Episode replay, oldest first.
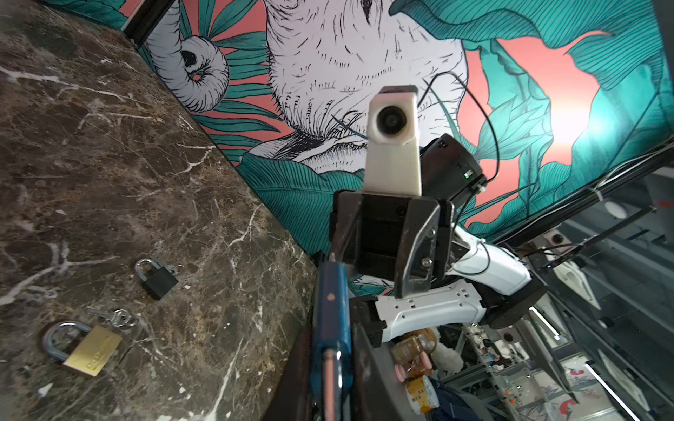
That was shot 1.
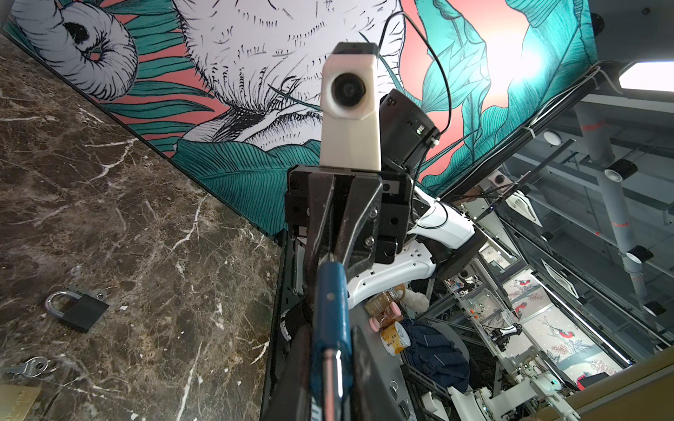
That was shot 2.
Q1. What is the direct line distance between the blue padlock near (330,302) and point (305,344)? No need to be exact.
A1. 15 millimeters.

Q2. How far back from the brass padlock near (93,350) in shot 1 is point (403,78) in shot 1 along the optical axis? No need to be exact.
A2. 369 millimeters.

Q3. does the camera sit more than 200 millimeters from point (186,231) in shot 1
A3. Yes.

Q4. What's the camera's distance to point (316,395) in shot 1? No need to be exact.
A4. 63 millimeters.

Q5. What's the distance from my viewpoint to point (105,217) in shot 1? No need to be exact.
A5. 296 millimeters.

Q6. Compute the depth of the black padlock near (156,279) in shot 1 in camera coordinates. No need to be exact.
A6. 295 millimeters.

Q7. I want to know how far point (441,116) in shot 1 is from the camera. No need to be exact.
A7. 608 millimeters.

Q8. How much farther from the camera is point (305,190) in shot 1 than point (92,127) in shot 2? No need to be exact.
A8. 262 millimeters.

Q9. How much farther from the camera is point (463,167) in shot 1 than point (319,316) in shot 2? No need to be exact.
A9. 161 millimeters.

